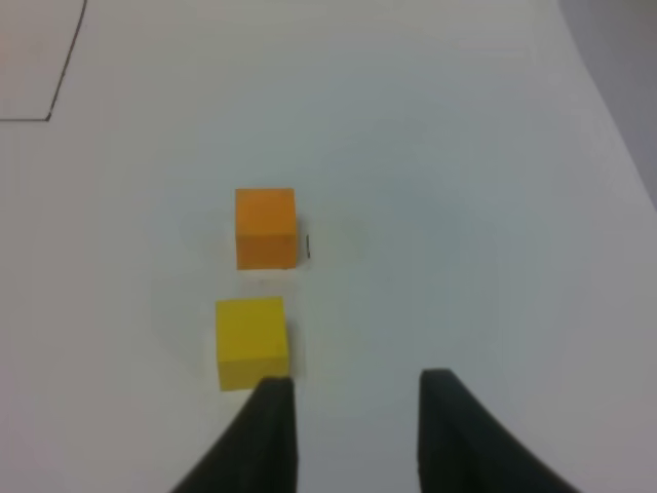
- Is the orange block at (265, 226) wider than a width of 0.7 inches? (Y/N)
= Y
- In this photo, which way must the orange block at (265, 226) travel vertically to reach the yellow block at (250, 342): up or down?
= down
